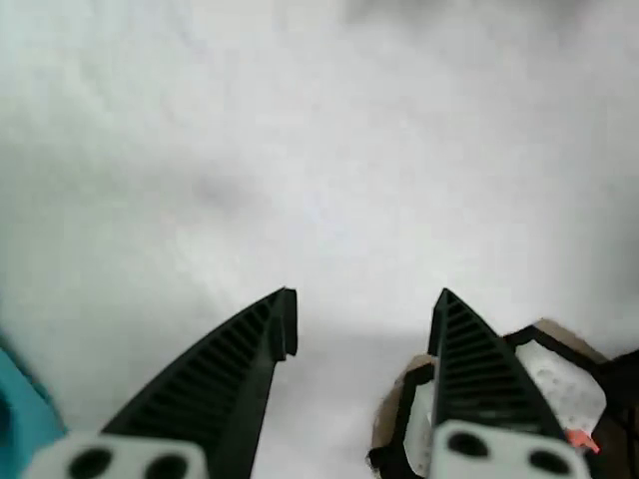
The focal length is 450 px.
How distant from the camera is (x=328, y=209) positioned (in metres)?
0.189

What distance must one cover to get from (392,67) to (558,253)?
0.117 m

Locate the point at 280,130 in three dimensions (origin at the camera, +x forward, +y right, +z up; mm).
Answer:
(172, -15, 42)

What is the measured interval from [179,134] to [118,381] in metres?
0.133

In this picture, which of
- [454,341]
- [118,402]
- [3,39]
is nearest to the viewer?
[454,341]

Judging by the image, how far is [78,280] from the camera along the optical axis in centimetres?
19.6

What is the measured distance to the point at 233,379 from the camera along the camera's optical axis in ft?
0.315

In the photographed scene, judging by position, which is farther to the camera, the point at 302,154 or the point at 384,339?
the point at 384,339

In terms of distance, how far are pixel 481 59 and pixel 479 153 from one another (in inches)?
1.41

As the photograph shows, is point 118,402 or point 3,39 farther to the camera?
point 118,402

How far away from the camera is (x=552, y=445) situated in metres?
0.073

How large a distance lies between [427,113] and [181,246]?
0.115 meters

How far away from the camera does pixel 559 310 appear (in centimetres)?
22.5

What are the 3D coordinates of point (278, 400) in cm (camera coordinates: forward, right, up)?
(24.1, -2.2, -8.6)

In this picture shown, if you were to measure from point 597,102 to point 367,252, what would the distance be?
108 millimetres

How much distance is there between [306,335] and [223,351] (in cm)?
11.8

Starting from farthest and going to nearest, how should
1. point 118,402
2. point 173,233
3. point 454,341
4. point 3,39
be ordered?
point 118,402
point 173,233
point 3,39
point 454,341

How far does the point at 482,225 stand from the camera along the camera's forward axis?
199 mm

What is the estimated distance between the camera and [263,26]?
0.154 metres

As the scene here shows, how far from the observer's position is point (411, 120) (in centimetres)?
17.4

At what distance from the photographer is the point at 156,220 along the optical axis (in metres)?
0.185

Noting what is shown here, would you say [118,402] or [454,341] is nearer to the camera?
[454,341]

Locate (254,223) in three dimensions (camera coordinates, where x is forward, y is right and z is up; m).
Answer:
(0.190, -0.027, 0.007)
